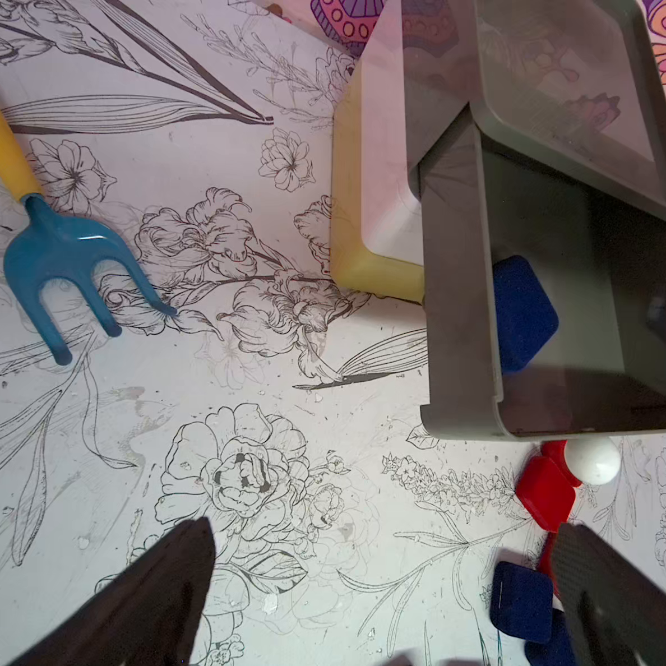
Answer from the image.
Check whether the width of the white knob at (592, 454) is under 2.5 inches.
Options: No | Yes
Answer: Yes
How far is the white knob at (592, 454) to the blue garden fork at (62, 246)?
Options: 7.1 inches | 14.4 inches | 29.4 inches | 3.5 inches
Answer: 14.4 inches
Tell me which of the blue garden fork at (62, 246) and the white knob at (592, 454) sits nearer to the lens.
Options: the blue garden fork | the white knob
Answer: the white knob
